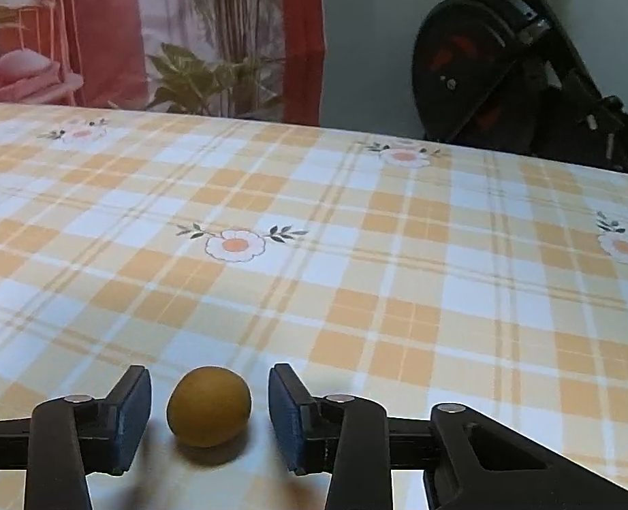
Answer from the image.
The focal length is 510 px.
The surface at <40, 117> is how far from the camera? ~0.443 meters
The surface at <611, 30> is how far from the camera? ~1.066 meters
The surface at <118, 344> is how far from the camera? ~0.200 meters
The surface at <526, 284> is how far from the camera? ~0.248 meters
The surface at <214, 445> is how far from the camera? ~0.156 meters
